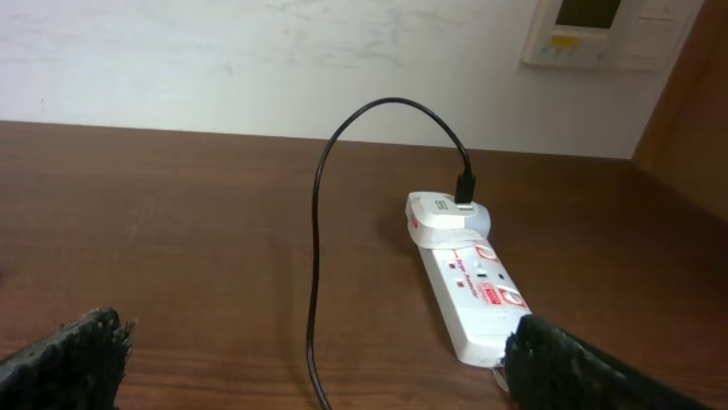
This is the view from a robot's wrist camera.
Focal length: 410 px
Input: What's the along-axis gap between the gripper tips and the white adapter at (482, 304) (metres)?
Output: ~0.175 m
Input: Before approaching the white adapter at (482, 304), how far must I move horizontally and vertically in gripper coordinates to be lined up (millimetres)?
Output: Right by 123 mm and down by 144 mm
